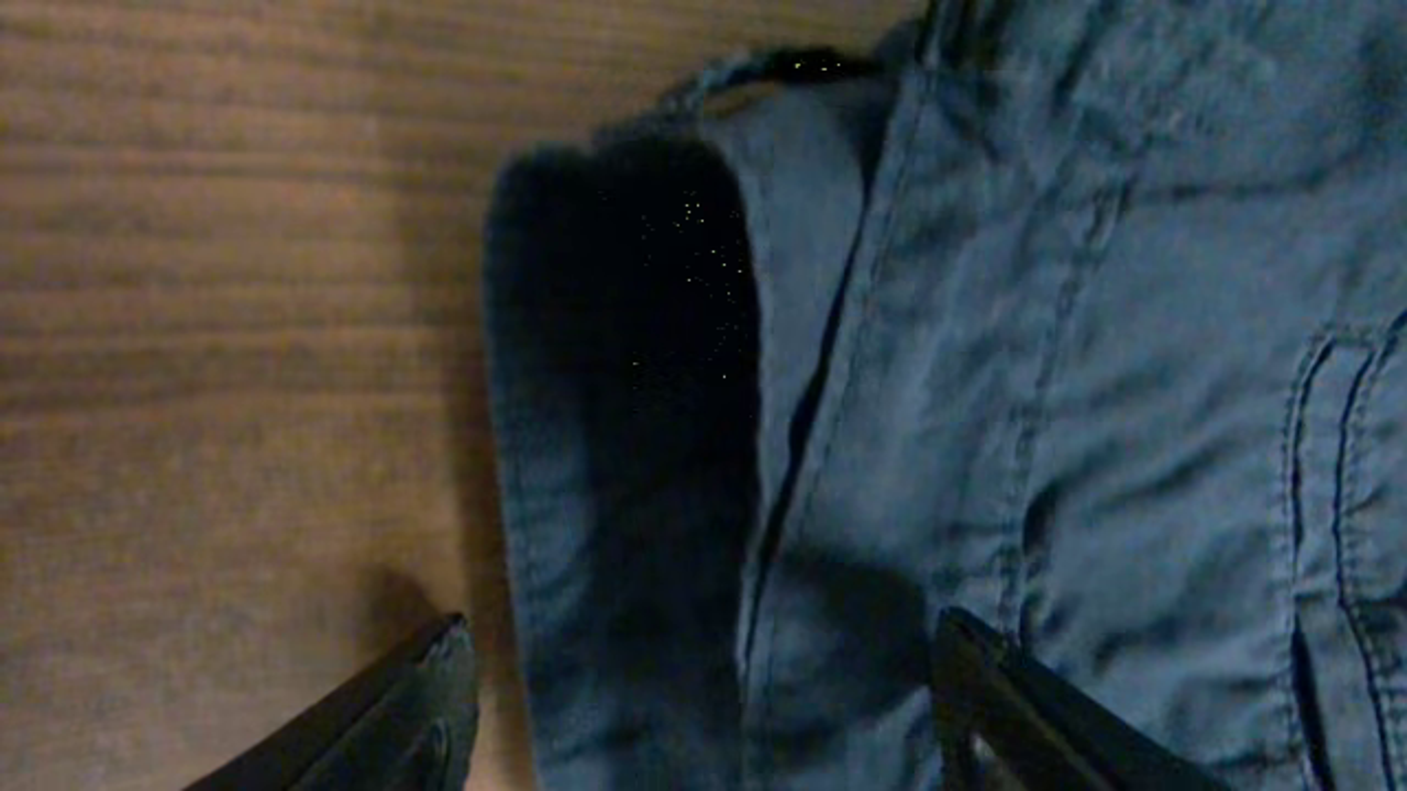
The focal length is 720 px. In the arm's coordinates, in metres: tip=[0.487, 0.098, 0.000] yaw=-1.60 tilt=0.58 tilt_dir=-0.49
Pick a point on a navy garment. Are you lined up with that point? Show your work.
Navy garment: at (999, 383)
Where the gripper would land: (678, 628)
Gap right in the picture ≈ 0.039 m
Gap up in the picture ≈ 0.036 m
Picture right, in the arm's axes = (cos(yaw), sin(yaw)) = (cos(-1.60), sin(-1.60)) = (-0.029, -1.000)
Picture up, in the arm's axes = (-sin(yaw), cos(yaw)) = (1.000, -0.029)
Move = gap right · picture right + gap up · picture up = 0.039 · (-0.029, -1.000) + 0.036 · (1.000, -0.029) = (0.035, -0.040) m
New position = tip + move = (0.487, 0.098) + (0.035, -0.040) = (0.522, 0.058) m
Length of the move = √(0.035² + (-0.040)²) = 0.053 m
Lined up (within 0.02 m)? 0.053 ≥ 0.02, so no
